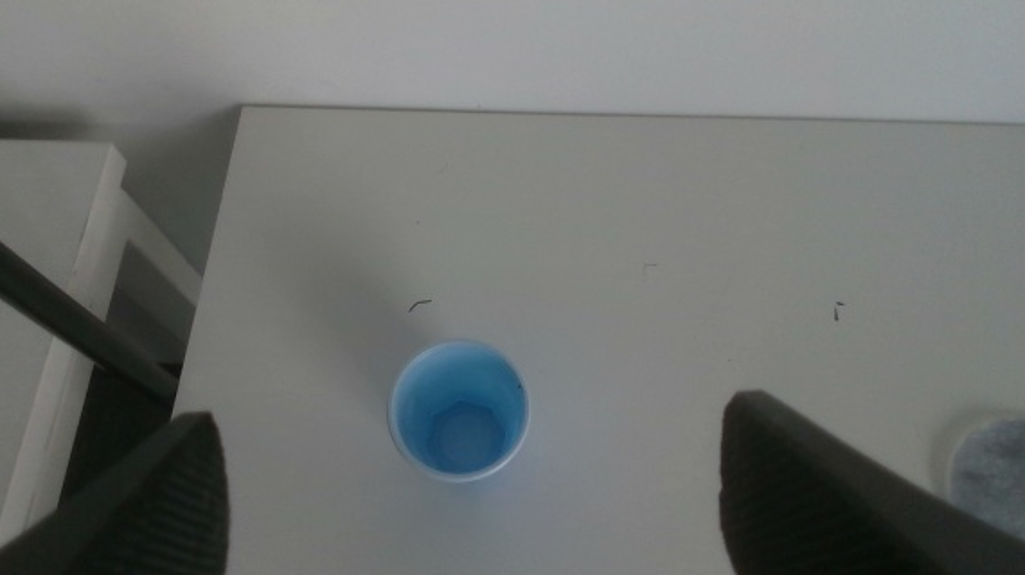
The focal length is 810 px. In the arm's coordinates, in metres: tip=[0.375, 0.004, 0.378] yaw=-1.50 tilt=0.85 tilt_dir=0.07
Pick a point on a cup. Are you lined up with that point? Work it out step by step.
Cup: at (459, 412)
Spot straight below the gripper: below the picture
Gap right in the picture ~ -0.008 m
Gap up in the picture ~ 0.115 m
Picture right, in the arm's axes = (cos(yaw), sin(yaw)) = (cos(-1.50), sin(-1.50)) = (0.071, -0.997)
Picture up, in the arm's axes = (-sin(yaw), cos(yaw)) = (0.997, 0.071)
Move = gap right * picture right + gap up * picture up = -0.008 * (0.071, -0.997) + 0.115 * (0.997, 0.071) = (0.114, 0.016) m
New position = tip + move = (0.375, 0.004) + (0.114, 0.016) = (0.489, 0.020) m
Length of the move = sqrt(0.114**2 + 0.016**2) = 0.115 m
Lined up (within 0.02 m)? 0.115 >= 0.02, so no
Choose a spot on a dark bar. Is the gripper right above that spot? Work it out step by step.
Dark bar: at (4, 279)
Spot straight below the gripper: below the picture
Gap right in the picture ~ -0.194 m
Gap up in the picture ~ 0.127 m
Picture right, in the arm's axes = (cos(yaw), sin(yaw)) = (cos(-1.50), sin(-1.50)) = (0.071, -0.997)
Picture up, in the arm's axes = (-sin(yaw), cos(yaw)) = (0.997, 0.071)
Move = gap right * picture right + gap up * picture up = -0.194 * (0.071, -0.997) + 0.127 * (0.997, 0.071) = (0.113, 0.202) m
New position = tip + move = (0.375, 0.004) + (0.113, 0.202) = (0.488, 0.206) m
Length of the move = sqrt(0.113**2 + 0.202**2) = 0.231 m
Lined up (within 0.02 m)? 0.231 >= 0.02, so no
